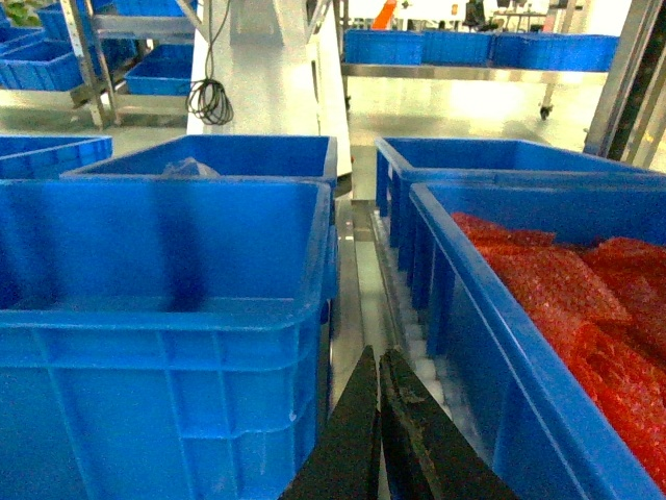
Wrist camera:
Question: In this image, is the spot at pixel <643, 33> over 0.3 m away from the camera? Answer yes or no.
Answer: yes

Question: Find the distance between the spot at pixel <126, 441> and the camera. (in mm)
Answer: That's 241 mm.

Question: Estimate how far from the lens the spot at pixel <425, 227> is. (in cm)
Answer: Around 45.3 cm.

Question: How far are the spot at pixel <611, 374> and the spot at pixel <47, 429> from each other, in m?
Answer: 0.350 m

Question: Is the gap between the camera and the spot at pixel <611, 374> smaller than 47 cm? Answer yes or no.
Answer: yes

